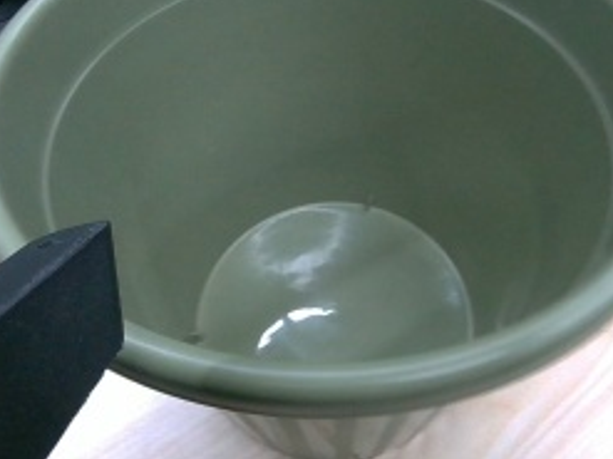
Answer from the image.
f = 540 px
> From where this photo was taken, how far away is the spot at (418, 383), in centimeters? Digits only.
12.1
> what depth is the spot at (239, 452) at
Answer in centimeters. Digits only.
29.2
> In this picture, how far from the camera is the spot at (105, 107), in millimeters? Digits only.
223
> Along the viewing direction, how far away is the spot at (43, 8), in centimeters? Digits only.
19.2
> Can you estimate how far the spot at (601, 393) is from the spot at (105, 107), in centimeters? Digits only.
29.3
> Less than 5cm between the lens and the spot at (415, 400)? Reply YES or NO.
NO
